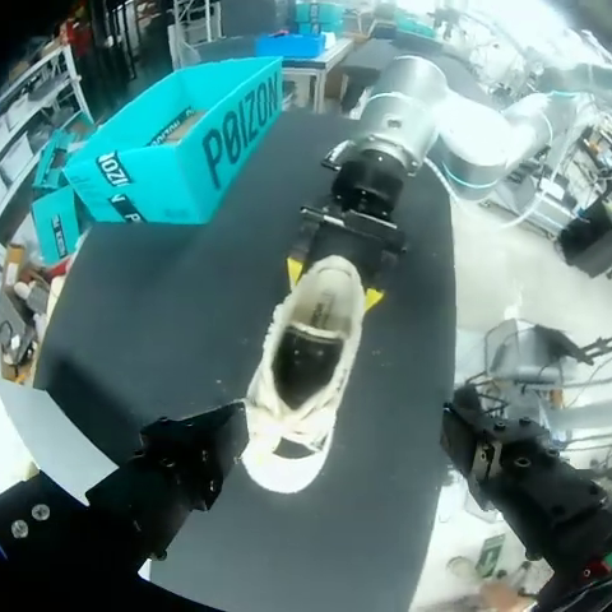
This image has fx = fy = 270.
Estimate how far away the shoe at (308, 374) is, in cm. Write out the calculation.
True span ≈ 7.4 cm
Edges: (261, 361), (346, 385)
Span in pixels = √((346 - 261)² + (385 - 361)²) = 88 px
Distance = focal length × true span / span in pixels = 270 × 7.4 / 88 = 22.7 cm
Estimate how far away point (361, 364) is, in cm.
31.7
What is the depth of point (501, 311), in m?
1.256
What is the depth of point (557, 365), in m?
0.843
